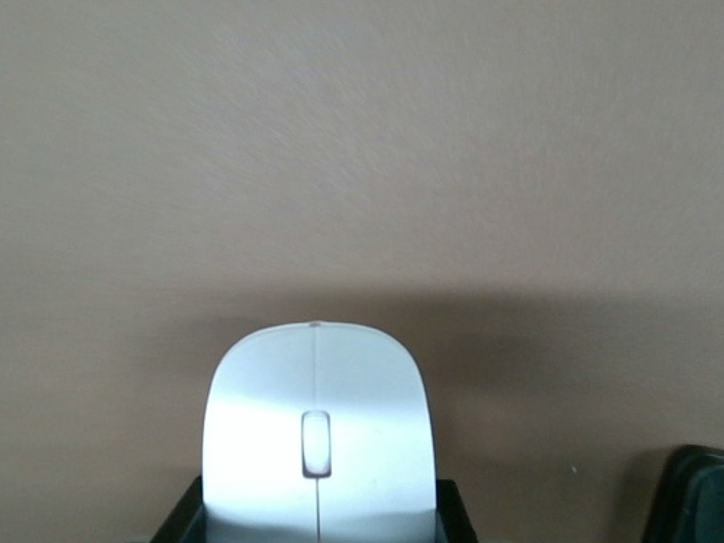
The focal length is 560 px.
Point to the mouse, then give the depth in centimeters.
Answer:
[316, 462], 13.6 centimeters

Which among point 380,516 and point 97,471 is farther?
point 97,471

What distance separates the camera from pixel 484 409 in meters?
0.181

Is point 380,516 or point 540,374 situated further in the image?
point 540,374

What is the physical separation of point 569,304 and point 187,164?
12.7 cm

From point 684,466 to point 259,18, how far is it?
0.625ft

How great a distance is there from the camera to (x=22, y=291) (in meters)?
0.180

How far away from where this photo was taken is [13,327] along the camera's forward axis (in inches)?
7.13

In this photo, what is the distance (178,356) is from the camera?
181mm

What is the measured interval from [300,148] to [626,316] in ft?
0.377

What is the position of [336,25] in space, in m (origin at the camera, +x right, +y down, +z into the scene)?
(-0.008, -0.073, 0.170)

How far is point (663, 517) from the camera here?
0.575ft

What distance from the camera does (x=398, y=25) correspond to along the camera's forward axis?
170 millimetres

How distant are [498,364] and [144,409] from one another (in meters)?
0.117

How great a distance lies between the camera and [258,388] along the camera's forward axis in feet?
0.453

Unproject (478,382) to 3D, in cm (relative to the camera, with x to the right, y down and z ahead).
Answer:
(3.8, 3.6, 18.0)

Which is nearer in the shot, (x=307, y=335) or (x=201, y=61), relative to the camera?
(x=307, y=335)

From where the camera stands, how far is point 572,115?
0.171m
